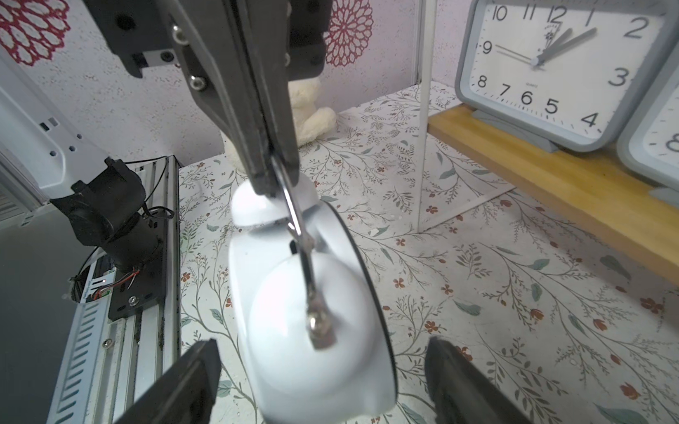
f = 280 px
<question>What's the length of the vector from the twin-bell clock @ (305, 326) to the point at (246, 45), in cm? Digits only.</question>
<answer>8.2</answer>
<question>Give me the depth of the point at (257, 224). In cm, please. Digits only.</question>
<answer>10.5</answer>
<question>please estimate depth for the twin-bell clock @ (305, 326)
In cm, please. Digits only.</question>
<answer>7.9</answer>
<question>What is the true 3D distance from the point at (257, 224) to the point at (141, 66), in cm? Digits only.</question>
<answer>9.0</answer>
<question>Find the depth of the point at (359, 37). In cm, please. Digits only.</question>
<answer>71.7</answer>
